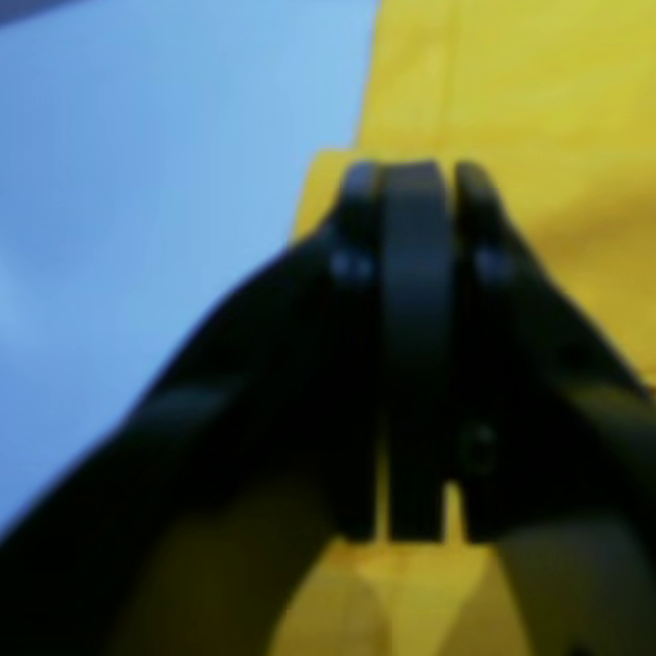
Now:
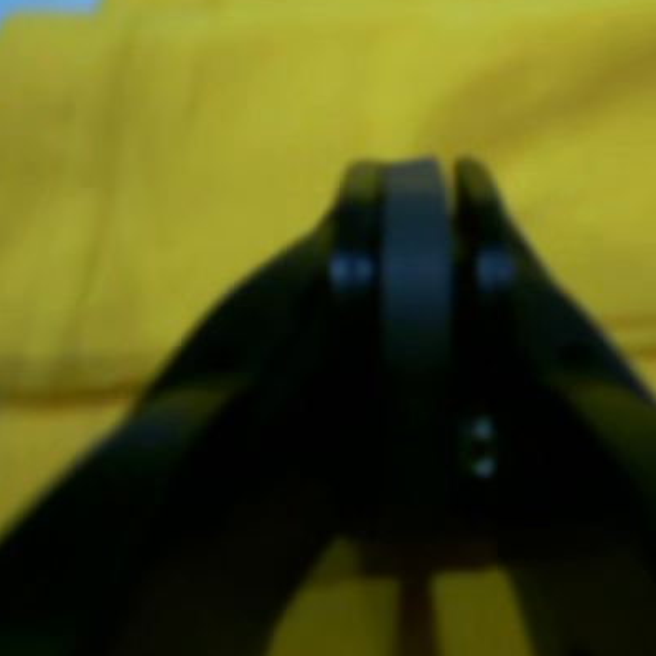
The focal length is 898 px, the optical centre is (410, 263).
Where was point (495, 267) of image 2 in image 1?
on the gripper
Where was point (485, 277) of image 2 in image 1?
on the gripper
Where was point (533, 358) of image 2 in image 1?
on the gripper
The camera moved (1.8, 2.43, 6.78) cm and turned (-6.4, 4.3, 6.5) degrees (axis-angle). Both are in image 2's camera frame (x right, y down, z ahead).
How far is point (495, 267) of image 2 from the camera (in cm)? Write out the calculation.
Match in image 1: it moves with the camera, so can't triangulate
Estimated depth ≈ 9.7 cm
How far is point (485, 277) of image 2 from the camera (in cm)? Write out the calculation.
Match in image 1: it moves with the camera, so can't triangulate
Estimated depth ≈ 9.7 cm
